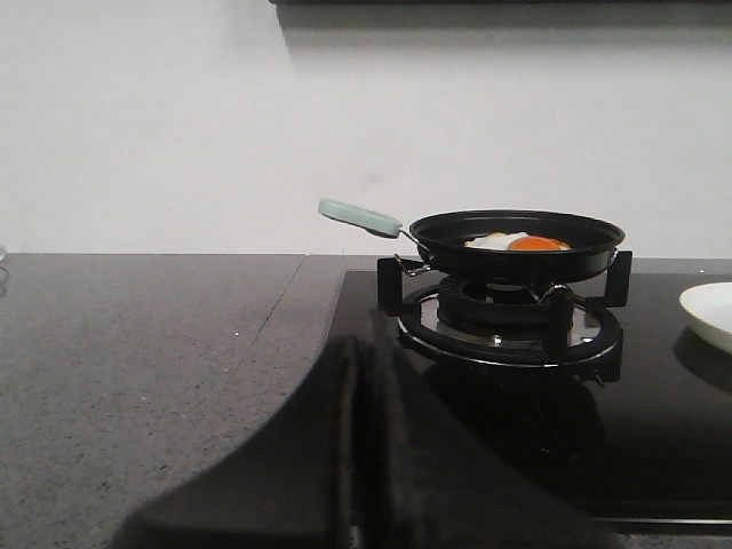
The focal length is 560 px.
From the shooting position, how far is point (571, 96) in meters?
0.70

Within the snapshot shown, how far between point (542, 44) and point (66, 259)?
66.5 centimetres

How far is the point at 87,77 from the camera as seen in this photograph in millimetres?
715

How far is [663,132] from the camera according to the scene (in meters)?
0.70

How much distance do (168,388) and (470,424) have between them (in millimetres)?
203

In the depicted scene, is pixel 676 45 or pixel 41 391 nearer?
pixel 41 391

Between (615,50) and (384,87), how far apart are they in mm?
281

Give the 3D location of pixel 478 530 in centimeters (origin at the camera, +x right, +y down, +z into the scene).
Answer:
(1.1, 2.8, 5.6)

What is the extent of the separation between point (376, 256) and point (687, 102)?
42.9 centimetres

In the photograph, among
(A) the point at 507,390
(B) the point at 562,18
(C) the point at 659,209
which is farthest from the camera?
(C) the point at 659,209

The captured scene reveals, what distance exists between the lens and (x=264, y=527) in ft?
0.17

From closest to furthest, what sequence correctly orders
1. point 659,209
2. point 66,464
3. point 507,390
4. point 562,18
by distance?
1. point 66,464
2. point 507,390
3. point 562,18
4. point 659,209

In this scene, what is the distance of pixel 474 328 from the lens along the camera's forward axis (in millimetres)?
434

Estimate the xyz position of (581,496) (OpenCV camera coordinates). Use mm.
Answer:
(101, 116, 266)

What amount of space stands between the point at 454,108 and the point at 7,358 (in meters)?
0.54

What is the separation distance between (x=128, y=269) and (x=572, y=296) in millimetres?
528

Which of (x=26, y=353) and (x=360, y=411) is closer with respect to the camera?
(x=360, y=411)

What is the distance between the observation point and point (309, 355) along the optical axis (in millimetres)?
435

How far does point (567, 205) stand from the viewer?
0.73m

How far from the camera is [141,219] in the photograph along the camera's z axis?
761 mm

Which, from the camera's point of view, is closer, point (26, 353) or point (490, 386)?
point (490, 386)

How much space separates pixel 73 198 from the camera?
0.76 m

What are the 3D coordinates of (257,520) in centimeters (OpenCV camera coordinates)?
(-1.1, 2.6, 5.5)
